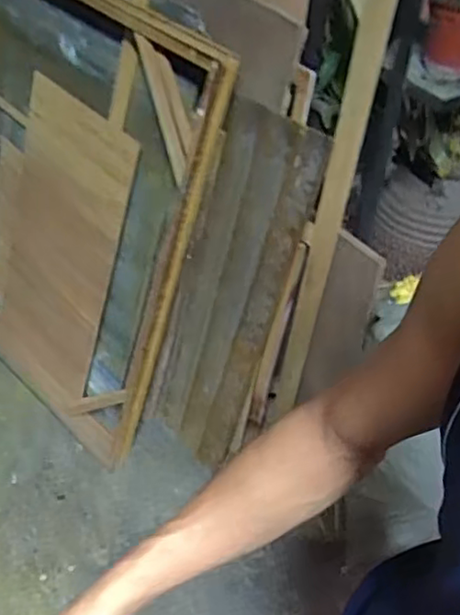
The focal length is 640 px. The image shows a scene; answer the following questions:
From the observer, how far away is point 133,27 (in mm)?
1288

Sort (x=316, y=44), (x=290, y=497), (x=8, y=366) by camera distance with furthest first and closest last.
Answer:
(x=8, y=366) → (x=316, y=44) → (x=290, y=497)

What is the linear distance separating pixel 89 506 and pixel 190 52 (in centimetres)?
106.9

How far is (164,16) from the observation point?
4.221 ft

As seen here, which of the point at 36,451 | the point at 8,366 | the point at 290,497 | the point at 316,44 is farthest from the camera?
the point at 8,366

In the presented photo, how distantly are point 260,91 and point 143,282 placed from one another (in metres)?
0.60

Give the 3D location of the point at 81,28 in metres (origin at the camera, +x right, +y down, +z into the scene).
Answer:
(-0.324, -0.608, 1.489)

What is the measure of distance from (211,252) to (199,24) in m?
0.46

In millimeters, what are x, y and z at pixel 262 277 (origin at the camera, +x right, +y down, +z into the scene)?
(69, -63, 1374)

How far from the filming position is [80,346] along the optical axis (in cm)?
176.6

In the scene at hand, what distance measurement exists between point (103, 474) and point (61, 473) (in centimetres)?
11.6

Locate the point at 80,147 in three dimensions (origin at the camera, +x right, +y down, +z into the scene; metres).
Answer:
(-0.344, -0.367, 1.549)

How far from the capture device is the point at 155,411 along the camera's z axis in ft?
5.46

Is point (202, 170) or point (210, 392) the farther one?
point (210, 392)

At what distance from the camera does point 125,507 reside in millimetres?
1587

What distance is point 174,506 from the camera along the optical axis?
5.240 ft

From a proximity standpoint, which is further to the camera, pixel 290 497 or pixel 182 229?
pixel 182 229

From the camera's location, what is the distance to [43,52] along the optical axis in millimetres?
1616

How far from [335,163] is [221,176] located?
0.815 ft

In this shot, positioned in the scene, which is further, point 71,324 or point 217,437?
point 71,324

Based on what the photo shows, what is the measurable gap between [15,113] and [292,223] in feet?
2.96

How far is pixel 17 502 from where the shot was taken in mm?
1605

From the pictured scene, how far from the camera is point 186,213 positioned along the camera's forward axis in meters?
1.29
